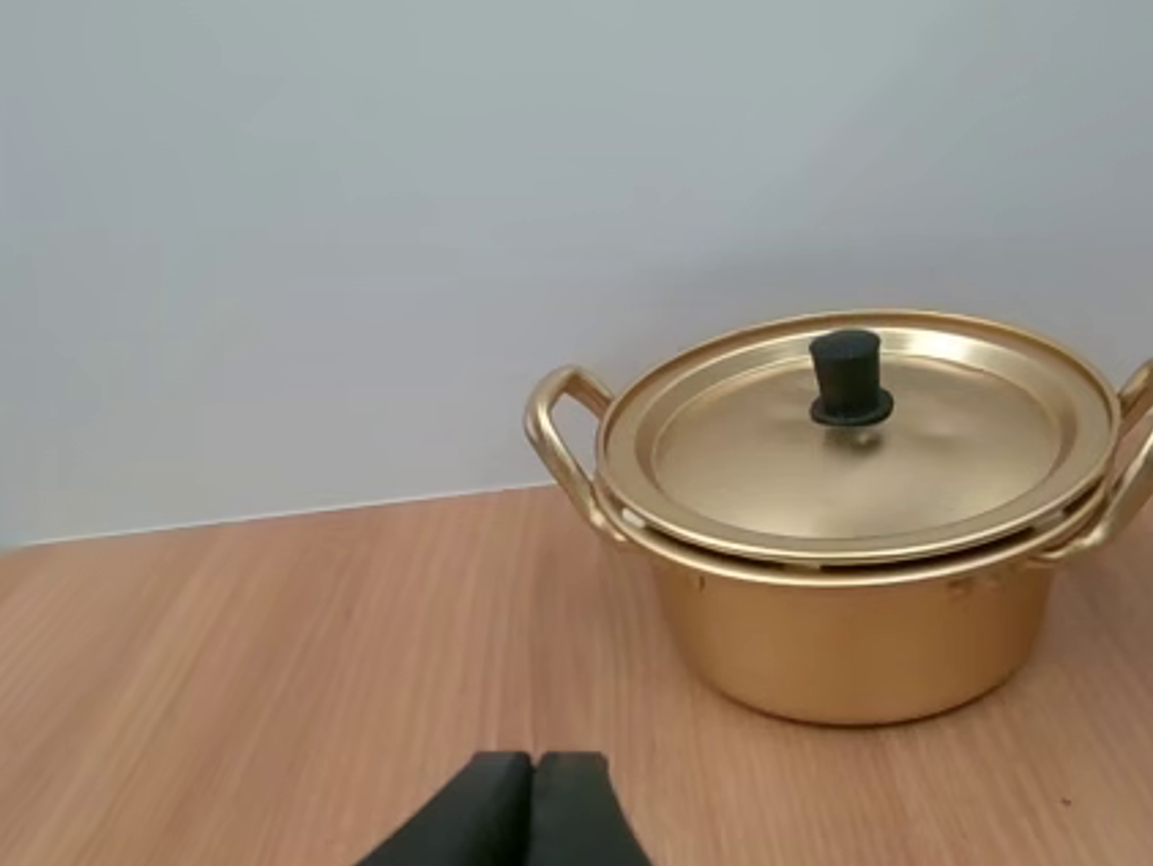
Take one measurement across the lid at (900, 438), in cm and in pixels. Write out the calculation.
Real size: about 16.4 cm
Opposite edges: (599, 438), (1116, 438)
Size in pixels = 1116 - 599 = 517 px
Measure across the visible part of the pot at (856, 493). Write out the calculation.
Real size: about 16.8 cm
Opposite edges: (583, 517), (1132, 517)
Size in pixels = 1132 - 583 = 549 px
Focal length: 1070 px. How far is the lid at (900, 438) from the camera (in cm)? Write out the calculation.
Depth = focal length * real size / size in pixels = 1070 * 16.4 / 517 = 33.9 cm
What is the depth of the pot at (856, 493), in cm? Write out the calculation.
Depth = focal length * real size / size in pixels = 1070 * 16.8 / 549 = 32.7 cm
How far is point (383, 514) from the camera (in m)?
0.500
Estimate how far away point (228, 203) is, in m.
0.436
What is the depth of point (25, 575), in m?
0.493
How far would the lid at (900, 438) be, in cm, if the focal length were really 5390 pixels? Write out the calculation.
Depth = focal length * real size / size in pixels = 5390 * 16.4 / 517 = 171.0 cm
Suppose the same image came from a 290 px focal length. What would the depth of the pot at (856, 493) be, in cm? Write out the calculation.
Depth = focal length * real size / size in pixels = 290 * 16.8 / 549 = 8.9 cm
